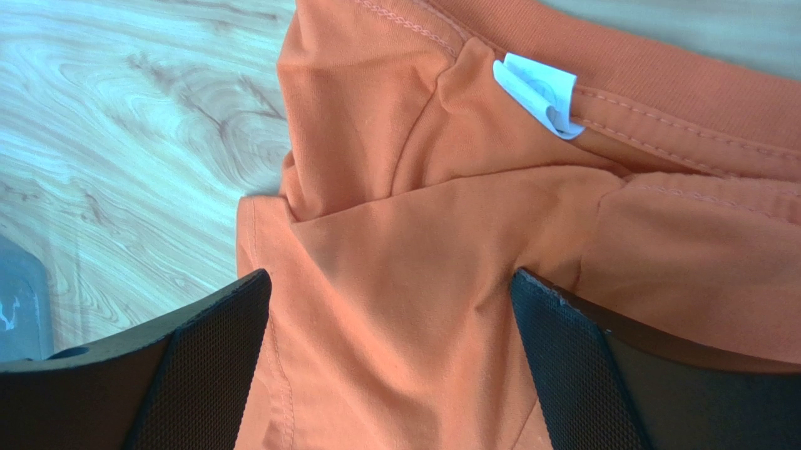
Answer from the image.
1. Is the orange fabric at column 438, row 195 to your left, gripper-wise?
no
2. what's the side-to-side gap from the fingers to the small white label
A rough figure will do.
My estimate is 0.05 metres to the right.
3. Tool tip moves 0.02 metres along its heading. Still short of the small white label afterwards?
yes
4. remaining gripper advance to the orange fabric? A rough figure will do.
0.02 metres ahead.
